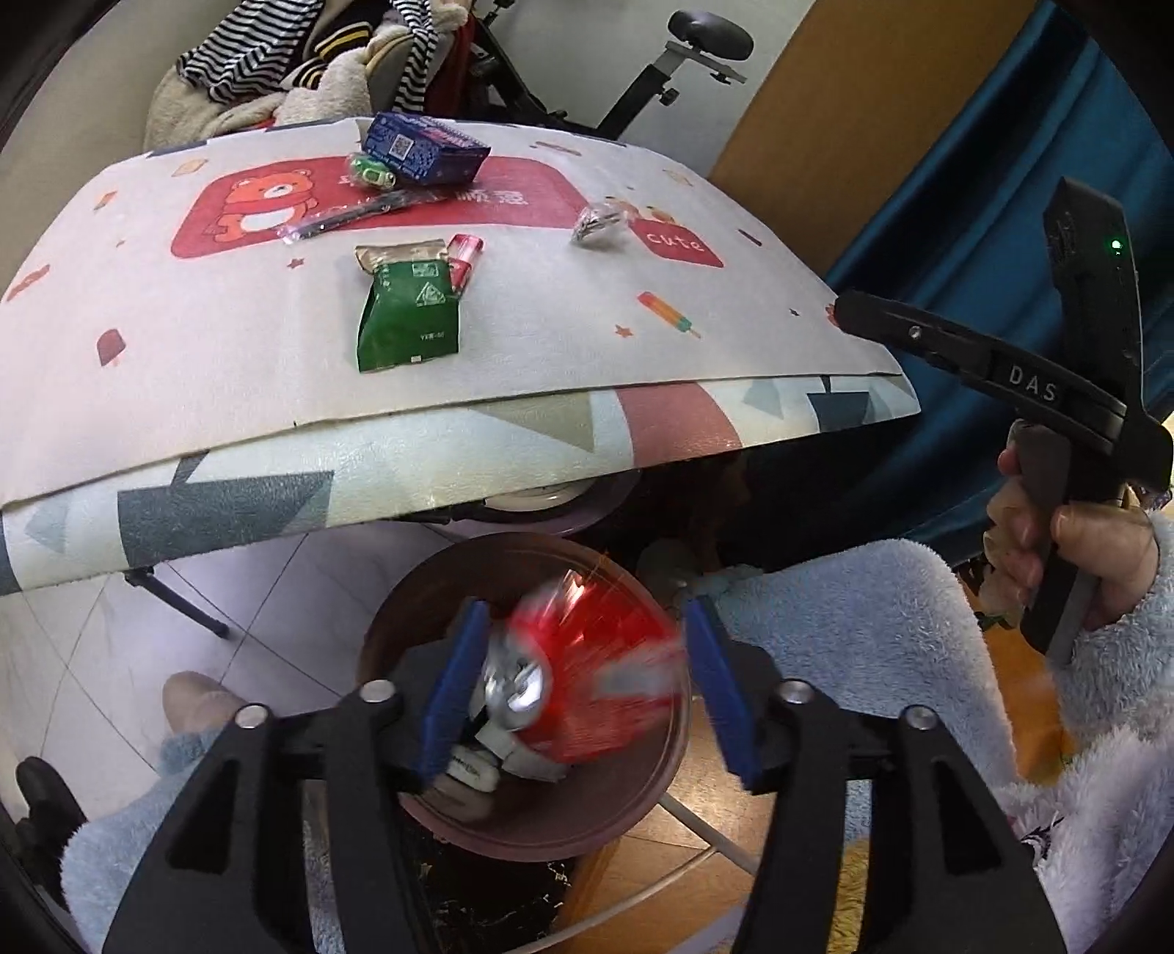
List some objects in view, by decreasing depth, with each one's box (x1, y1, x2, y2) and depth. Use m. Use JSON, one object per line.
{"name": "clear plastic wrapper", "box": [570, 201, 635, 244], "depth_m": 0.318}
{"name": "brown trash bin", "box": [358, 533, 690, 862], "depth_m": 0.317}
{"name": "dark blue box", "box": [363, 112, 490, 185], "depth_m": 0.264}
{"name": "clear plastic wrapper", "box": [277, 189, 453, 244], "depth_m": 0.241}
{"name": "green snack bag", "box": [356, 240, 459, 372], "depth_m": 0.200}

